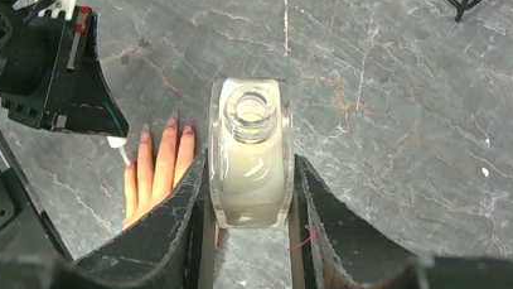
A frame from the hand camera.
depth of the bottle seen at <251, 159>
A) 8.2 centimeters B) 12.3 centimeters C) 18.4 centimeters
B

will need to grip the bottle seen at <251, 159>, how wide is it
2.1 centimeters

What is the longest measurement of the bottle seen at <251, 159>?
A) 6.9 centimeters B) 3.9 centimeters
B

